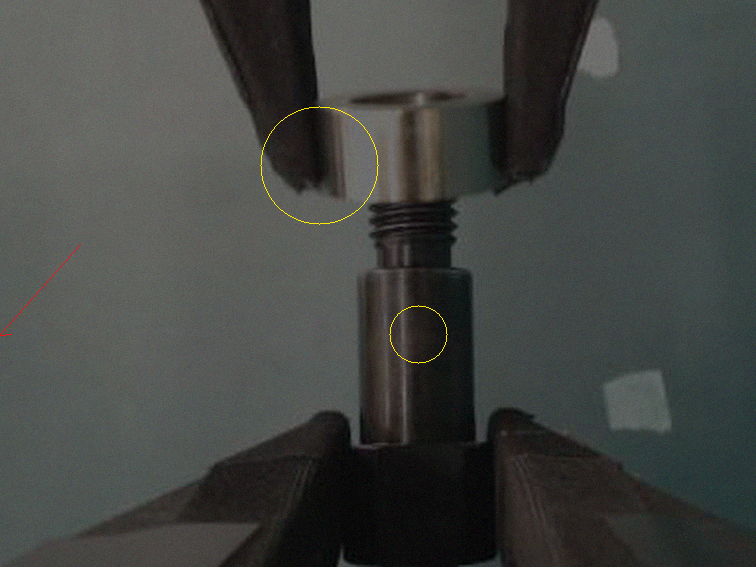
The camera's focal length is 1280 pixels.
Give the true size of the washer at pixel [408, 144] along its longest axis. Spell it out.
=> two centimetres
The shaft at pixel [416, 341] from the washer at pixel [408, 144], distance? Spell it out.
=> two centimetres
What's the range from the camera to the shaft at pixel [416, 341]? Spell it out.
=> sixteen centimetres
